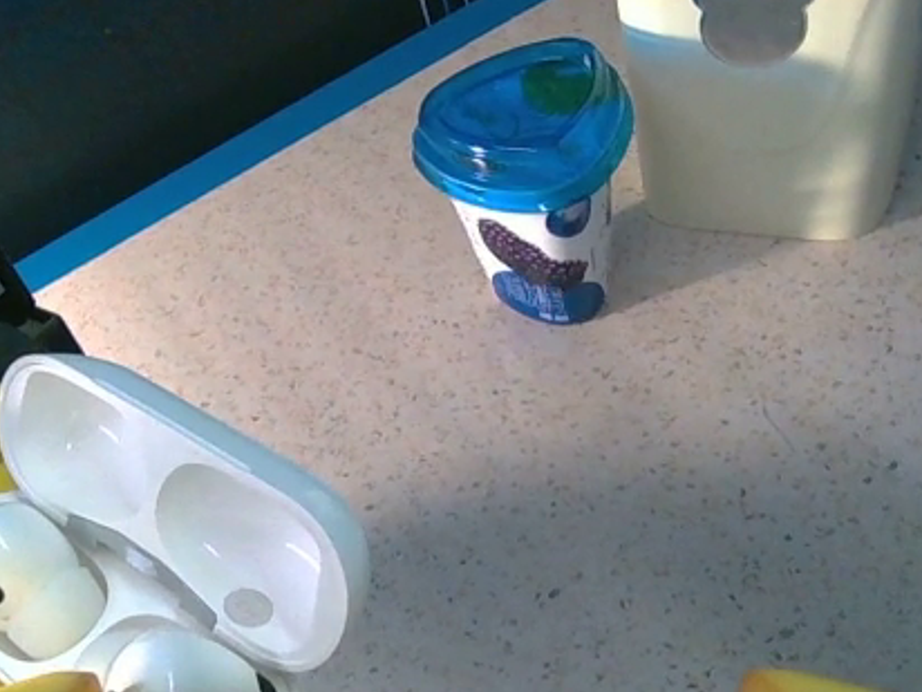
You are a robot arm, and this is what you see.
**closer to camera: the white charging case or the blue-lidded paper cup?**
white charging case

**How far should the jaws open to grab the blue-lidded paper cup? Give it in centimetres.**
8.8

